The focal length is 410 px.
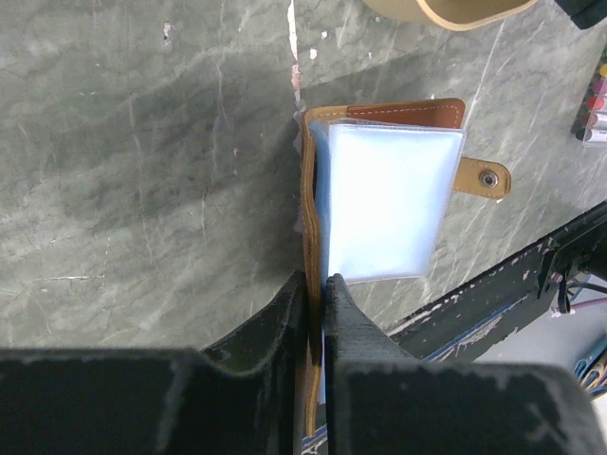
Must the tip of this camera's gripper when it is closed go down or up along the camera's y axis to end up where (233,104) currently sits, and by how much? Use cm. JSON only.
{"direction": "up", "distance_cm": 6.7}

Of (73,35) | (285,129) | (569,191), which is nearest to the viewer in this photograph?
(73,35)

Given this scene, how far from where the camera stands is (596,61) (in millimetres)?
292

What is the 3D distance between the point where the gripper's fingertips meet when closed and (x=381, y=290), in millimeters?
136

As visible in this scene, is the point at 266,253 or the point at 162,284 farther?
the point at 266,253

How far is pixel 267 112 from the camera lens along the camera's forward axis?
17.3cm

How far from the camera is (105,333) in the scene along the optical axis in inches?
7.10

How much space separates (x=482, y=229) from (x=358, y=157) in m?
0.183

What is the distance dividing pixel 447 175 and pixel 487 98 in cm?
9.7

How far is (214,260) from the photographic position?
0.631 ft

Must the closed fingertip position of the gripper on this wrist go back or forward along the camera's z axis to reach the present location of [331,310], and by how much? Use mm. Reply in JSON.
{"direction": "back", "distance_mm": 46}

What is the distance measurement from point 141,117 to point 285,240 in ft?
0.292

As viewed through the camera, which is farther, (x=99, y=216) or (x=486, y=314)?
(x=486, y=314)

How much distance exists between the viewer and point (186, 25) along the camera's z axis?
14.3 cm

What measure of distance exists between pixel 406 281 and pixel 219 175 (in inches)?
6.46

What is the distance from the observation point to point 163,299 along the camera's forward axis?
18.7cm

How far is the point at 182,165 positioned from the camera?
16.5 centimetres

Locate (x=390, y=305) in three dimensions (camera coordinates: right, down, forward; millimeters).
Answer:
(62, 56, 287)

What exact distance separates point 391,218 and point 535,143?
0.606ft

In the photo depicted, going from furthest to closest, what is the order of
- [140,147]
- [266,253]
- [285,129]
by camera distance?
1. [266,253]
2. [285,129]
3. [140,147]

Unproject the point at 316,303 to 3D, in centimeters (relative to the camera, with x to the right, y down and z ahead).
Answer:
(0.4, 2.4, 12.7)

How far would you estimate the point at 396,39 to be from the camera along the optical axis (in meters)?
0.190

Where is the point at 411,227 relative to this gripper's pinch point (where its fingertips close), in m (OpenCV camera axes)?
(0.045, -0.018, 0.043)

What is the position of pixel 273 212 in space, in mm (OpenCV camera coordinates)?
(-14, -7, 198)

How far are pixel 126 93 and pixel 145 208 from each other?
44 millimetres

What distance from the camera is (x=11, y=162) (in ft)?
0.446

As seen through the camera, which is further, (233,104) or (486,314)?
(486,314)
